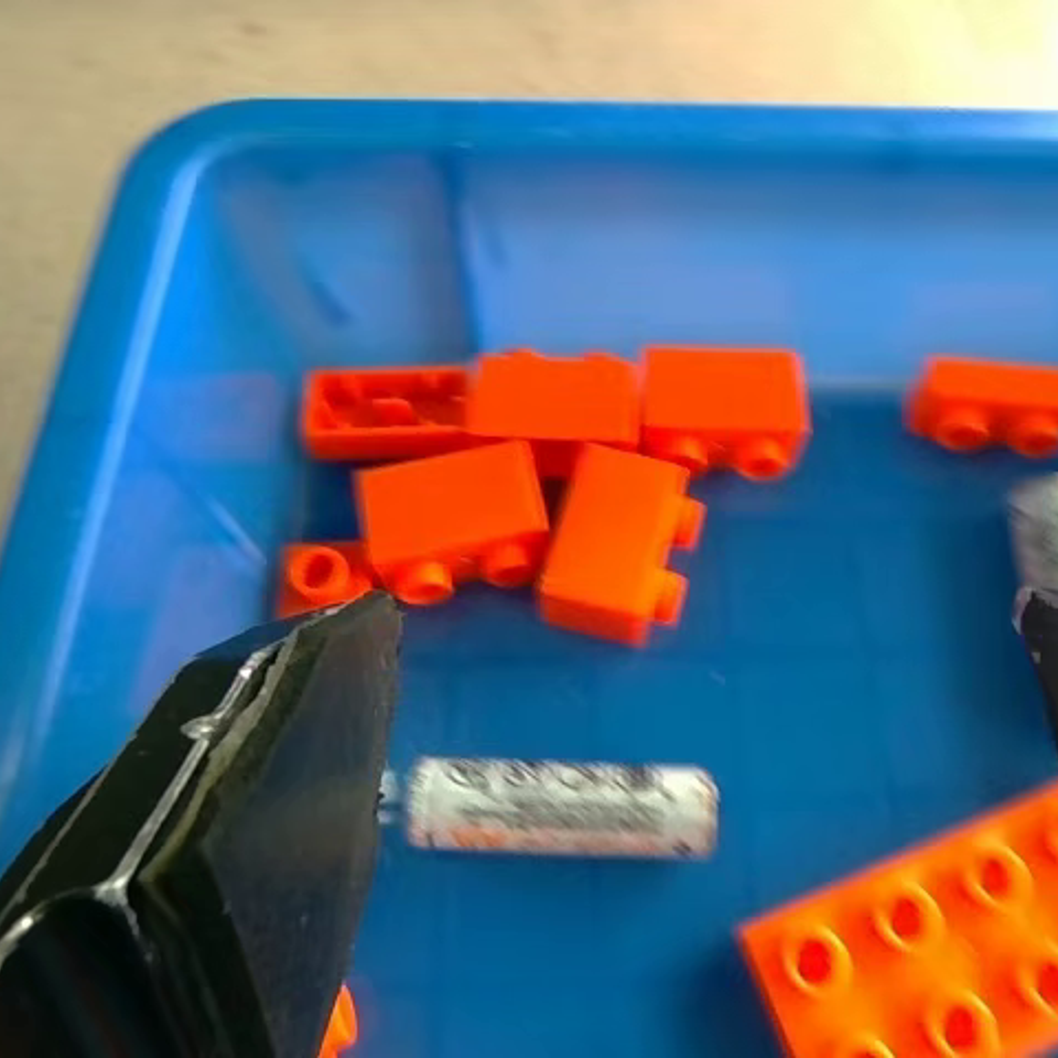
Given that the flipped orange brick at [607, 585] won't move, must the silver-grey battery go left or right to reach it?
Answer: left
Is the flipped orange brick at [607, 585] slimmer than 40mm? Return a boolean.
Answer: true
